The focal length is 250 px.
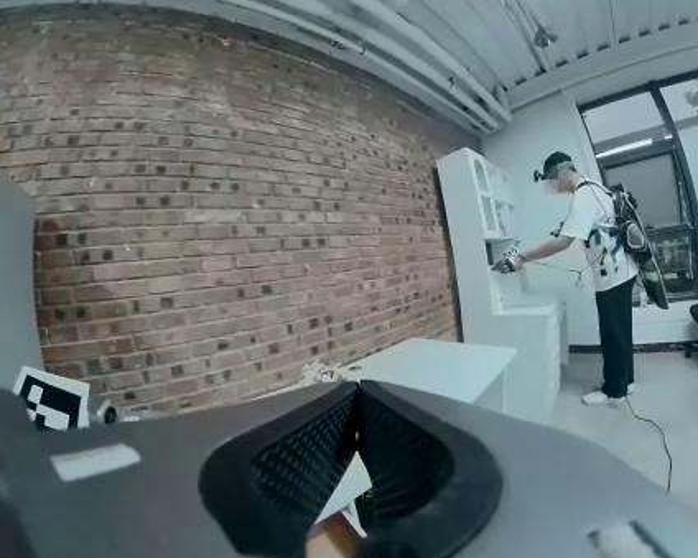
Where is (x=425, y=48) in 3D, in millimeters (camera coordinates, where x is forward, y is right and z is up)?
(1143, 471, 1439)

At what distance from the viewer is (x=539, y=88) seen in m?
1.681

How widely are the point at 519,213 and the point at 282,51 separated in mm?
2524

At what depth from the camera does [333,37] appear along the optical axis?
3.378ft

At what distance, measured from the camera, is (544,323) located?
1.220m

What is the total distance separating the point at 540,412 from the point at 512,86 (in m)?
3.020

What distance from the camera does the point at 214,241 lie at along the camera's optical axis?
0.836 meters

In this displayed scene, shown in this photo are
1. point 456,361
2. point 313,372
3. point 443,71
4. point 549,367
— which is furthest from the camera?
point 443,71

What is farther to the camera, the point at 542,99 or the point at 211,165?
the point at 542,99

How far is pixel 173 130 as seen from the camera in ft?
2.414

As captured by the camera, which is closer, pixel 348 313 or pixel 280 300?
pixel 280 300

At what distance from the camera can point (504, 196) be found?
6.064 feet

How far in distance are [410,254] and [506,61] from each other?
7.016 ft

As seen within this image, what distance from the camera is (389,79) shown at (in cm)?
149.7

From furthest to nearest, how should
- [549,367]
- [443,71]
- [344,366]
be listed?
[443,71]
[549,367]
[344,366]

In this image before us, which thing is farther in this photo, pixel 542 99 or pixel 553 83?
pixel 542 99

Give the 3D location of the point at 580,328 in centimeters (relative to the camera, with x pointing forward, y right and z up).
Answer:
(188.7, 226.6, -53.3)

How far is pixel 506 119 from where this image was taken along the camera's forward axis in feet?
6.314

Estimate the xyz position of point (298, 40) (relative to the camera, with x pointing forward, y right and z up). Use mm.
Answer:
(1072, -311, 1385)

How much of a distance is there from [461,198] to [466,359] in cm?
108.6

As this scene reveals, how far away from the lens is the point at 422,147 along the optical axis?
1.661 meters

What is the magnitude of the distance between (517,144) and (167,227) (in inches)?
118.88

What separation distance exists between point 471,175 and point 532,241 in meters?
1.314
